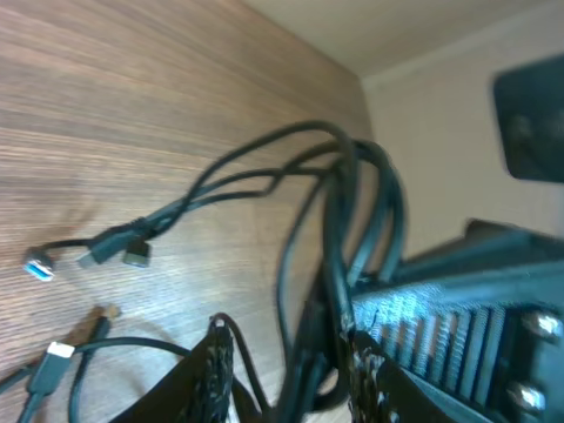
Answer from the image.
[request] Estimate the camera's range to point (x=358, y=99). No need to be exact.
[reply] about 829 millimeters
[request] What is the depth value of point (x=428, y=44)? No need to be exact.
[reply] about 762 millimeters
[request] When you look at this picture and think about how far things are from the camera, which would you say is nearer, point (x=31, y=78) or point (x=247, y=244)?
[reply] point (x=31, y=78)
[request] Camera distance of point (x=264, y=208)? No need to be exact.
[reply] about 476 millimeters
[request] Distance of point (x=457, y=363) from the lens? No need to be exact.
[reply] about 105 millimeters
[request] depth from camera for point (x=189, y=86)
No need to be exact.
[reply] about 417 millimeters
